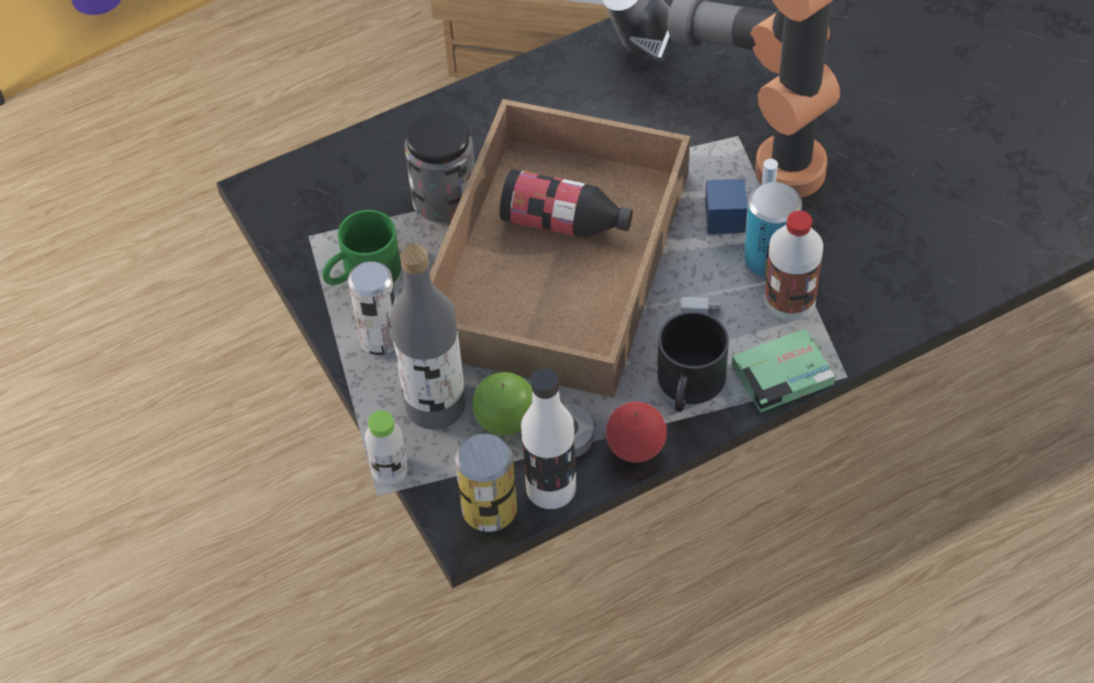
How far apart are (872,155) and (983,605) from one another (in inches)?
31.22

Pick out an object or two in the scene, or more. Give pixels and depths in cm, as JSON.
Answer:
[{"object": "mug", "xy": [365, 245], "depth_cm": 250.5}]

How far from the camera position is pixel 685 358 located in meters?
2.39

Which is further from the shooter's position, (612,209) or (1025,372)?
(1025,372)

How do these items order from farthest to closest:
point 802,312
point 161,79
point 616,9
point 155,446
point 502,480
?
point 161,79, point 155,446, point 616,9, point 802,312, point 502,480

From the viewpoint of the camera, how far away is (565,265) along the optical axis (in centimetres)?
248.2

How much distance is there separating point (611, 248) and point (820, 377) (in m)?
0.34

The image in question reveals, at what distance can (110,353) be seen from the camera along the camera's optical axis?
3.28m

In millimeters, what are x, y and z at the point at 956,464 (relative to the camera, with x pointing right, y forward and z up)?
(668, 3097, -200)

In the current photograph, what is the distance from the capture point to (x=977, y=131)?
259.9 cm

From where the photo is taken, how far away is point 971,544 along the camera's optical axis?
3.01 m

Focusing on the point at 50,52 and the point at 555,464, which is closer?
the point at 555,464

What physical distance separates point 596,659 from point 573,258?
73.5 cm

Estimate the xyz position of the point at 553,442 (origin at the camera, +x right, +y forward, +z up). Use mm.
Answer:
(7, 2158, -115)

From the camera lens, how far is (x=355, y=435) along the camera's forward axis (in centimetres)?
316.7

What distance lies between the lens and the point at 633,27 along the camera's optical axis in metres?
2.61

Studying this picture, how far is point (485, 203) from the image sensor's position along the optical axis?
8.358 ft

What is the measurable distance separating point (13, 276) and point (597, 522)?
1159 millimetres
